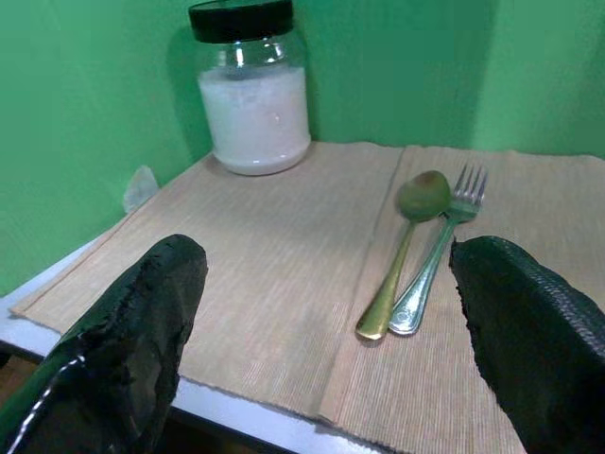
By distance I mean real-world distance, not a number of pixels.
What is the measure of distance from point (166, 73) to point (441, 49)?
267 millimetres

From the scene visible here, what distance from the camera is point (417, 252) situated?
29.3 cm

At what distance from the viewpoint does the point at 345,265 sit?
0.290 metres

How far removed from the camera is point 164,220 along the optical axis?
0.361m

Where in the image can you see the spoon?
(406, 246)

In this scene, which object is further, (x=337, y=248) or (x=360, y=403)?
(x=337, y=248)

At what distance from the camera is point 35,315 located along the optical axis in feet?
0.911

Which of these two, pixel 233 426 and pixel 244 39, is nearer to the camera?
pixel 233 426

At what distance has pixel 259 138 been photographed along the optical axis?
0.379m

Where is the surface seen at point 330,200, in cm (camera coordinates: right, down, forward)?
(2.6, -2.1, 36.5)

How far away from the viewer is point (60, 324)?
0.880ft

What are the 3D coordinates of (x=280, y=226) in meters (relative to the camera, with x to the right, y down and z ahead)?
(-0.020, 0.003, 0.340)

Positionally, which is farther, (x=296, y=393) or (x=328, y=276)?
(x=328, y=276)

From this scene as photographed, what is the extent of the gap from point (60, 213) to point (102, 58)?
0.135m

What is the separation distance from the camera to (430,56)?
0.365 meters

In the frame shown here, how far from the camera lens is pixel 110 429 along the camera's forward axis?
0.198 ft

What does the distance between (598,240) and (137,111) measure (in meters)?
0.403

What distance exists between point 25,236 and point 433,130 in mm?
384
